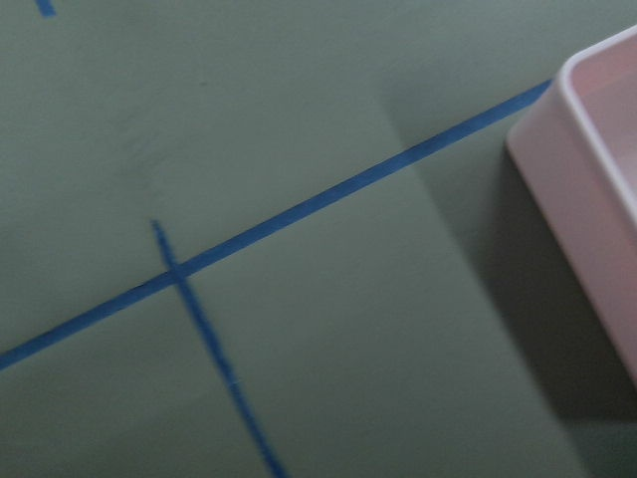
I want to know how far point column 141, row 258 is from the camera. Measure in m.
around 0.32 m
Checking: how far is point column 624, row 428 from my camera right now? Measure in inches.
around 12 in
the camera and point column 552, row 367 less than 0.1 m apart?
no
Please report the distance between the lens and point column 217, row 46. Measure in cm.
around 33 cm
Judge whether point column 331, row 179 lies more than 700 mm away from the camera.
no
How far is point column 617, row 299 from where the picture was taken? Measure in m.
around 0.27 m
